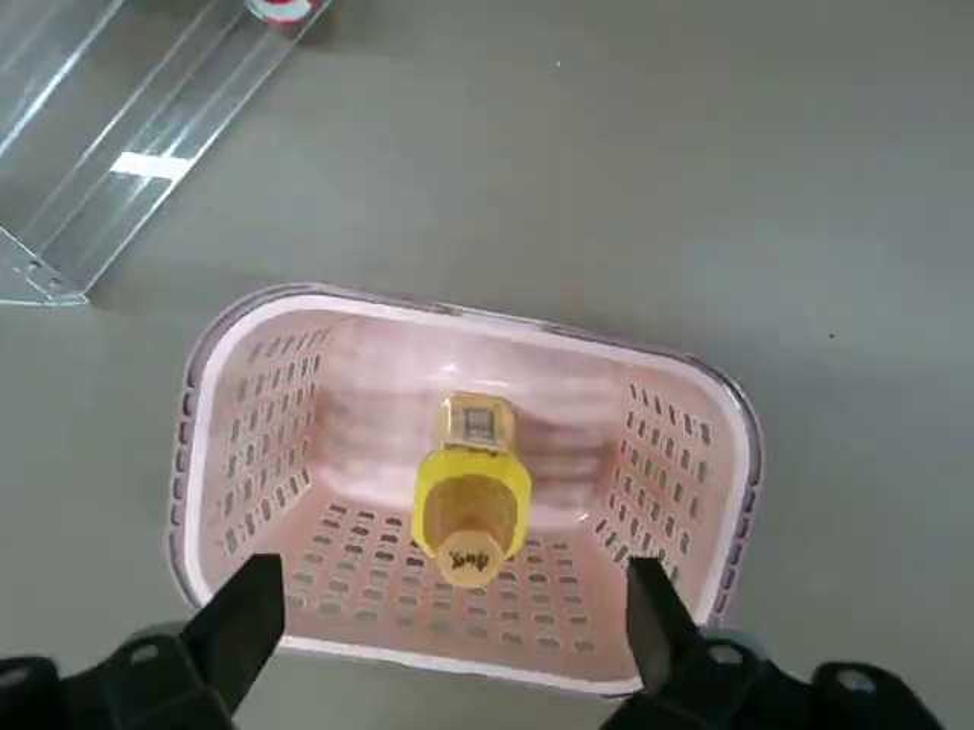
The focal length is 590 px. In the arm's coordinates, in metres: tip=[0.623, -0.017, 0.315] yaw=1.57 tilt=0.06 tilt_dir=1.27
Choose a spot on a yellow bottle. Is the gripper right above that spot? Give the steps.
Yellow bottle: at (474, 493)
Going straight down, the gripper lands at: (463, 380)
Error right in the picture ≈ 0.006 m
Error up in the picture ≈ -0.027 m
Picture right, in the arm's axes = (cos(yaw), sin(yaw)) = (cos(1.57), sin(1.57)) = (0.001, 1.000)
Picture up, in the arm's axes = (-sin(yaw), cos(yaw)) = (-1.000, 0.001)
Move = error right × picture right + error up × picture up = 0.006 × (0.001, 1.000) + (-0.027) × (-1.000, 0.001) = (0.027, 0.006) m
Target = tip + move = (0.623, -0.017) + (0.027, 0.006) = (0.650, -0.011) m
Length of the move = √(0.027² + 0.006²) = 0.028 m
Lined up (within 0.02 m)? 0.028 ≥ 0.02, so no
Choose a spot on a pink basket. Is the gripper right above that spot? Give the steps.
Pink basket: at (358, 607)
Going straight down, the gripper lands at: (463, 380)
Error right in the picture ≈ -0.065 m
Error up in the picture ≈ -0.118 m
Picture right, in the arm's axes = (cos(yaw), sin(yaw)) = (cos(1.57), sin(1.57)) = (0.001, 1.000)
Picture up, in the arm's axes = (-sin(yaw), cos(yaw)) = (-1.000, 0.001)
Move = error right × picture right + error up × picture up = -0.065 × (0.001, 1.000) + (-0.118) × (-1.000, 0.001) = (0.118, -0.065) m
Target = tip + move = (0.623, -0.017) + (0.118, -0.065) = (0.741, -0.082) m
Length of the move = √(0.118² + (-0.065)²) = 0.135 m
Lined up (within 0.02 m)? 0.135 ≥ 0.02, so no
